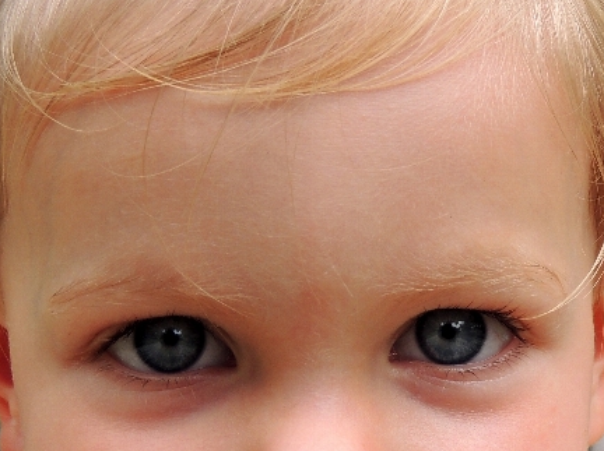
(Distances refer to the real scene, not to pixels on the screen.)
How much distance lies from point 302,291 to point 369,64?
0.19 metres

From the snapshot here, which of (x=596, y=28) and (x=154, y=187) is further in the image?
(x=596, y=28)

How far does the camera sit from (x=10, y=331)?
3.43ft

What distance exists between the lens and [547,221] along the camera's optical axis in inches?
38.1

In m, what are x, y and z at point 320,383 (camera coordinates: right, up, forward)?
(0.01, -0.12, 0.88)

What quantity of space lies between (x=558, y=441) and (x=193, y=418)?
309mm

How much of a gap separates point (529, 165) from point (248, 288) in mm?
259

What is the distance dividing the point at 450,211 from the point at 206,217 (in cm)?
19

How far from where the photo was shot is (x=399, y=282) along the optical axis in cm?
88

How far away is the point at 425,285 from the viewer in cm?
89

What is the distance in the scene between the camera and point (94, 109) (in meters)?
0.94

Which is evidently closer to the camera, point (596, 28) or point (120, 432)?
point (120, 432)

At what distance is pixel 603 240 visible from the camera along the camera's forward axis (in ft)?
3.56

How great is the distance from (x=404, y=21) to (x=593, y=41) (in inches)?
9.4

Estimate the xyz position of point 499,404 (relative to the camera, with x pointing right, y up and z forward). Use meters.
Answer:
(0.16, -0.15, 0.94)

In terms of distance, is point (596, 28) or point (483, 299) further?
point (596, 28)

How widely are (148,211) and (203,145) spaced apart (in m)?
0.07

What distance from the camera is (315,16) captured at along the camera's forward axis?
926 mm

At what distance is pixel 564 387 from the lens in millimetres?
991

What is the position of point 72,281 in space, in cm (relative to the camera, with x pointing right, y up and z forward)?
(-18, -5, 94)

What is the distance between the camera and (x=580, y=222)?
1030mm
